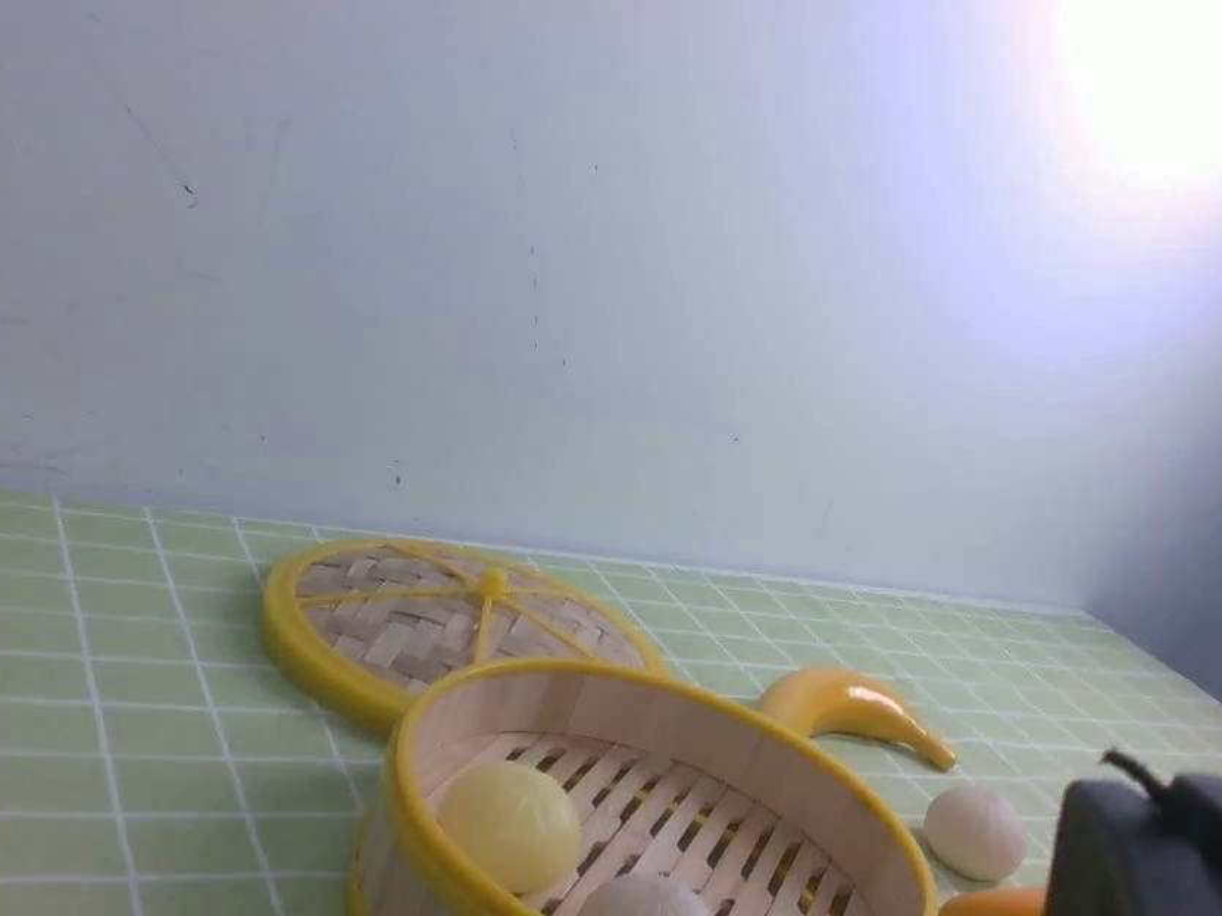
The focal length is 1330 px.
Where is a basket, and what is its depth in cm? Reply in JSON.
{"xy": [387, 837], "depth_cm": 46.9}
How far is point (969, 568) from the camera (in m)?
1.117
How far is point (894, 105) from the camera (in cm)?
87.4
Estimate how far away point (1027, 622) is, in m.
1.133
